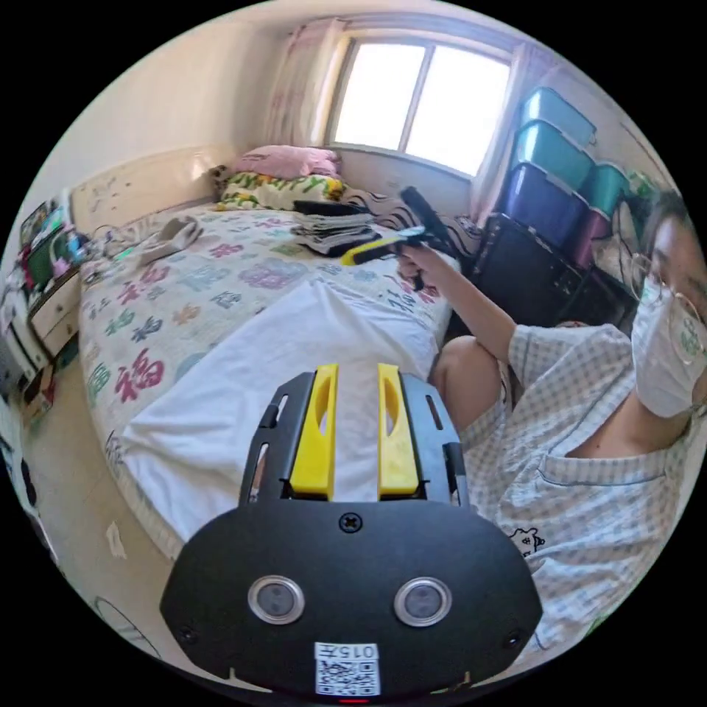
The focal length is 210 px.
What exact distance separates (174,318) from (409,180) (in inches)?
71.56

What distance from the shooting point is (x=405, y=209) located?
115.5 cm

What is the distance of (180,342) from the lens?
1.056 ft

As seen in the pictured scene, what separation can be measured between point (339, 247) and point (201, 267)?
475mm

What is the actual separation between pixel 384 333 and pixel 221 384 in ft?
1.080

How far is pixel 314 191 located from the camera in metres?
1.095

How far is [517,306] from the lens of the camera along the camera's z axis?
2.956ft

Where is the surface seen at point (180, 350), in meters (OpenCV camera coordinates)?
(-0.341, -0.019, 0.311)

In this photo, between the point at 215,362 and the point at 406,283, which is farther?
the point at 406,283

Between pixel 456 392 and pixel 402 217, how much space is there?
1.262 meters

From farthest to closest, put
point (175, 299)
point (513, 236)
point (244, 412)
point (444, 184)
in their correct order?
point (444, 184)
point (513, 236)
point (175, 299)
point (244, 412)

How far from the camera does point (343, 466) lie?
25.4cm

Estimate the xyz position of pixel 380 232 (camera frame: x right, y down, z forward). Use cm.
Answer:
(13.9, -75.3, 107.5)

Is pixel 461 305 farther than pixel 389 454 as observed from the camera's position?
Yes

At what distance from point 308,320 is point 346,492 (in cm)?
32.9

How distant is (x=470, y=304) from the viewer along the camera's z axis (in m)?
0.404

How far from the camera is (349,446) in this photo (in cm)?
27.4

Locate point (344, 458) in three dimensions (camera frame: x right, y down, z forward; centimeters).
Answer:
(-1.7, 13.2, 26.1)

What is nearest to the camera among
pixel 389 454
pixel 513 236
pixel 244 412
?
pixel 389 454

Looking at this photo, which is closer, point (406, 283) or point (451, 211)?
point (406, 283)

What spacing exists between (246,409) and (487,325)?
0.497 m

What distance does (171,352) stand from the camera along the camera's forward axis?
30.3cm

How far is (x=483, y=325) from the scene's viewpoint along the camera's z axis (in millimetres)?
410
